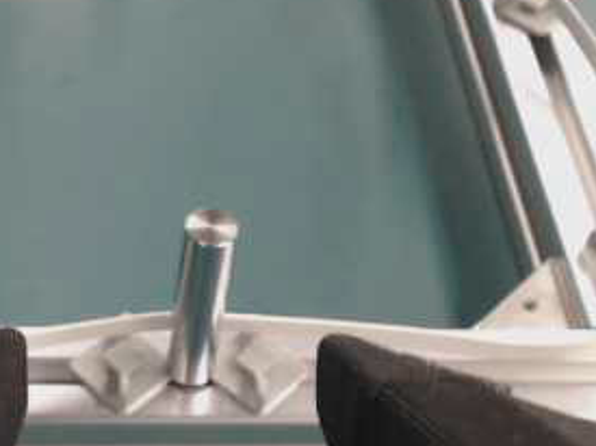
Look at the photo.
[request] Quick sanity check: the point at [228, 94] more than 10 inches out from the camera? Answer yes or no.
[reply] yes
[request] Is it the point at [438, 1] or the point at [328, 232] that's farther from the camera?
[reply] My answer is the point at [438, 1].
[request] What is the direct line distance between the point at [328, 232] and the point at [454, 141]?
[reply] About 2.5 inches.
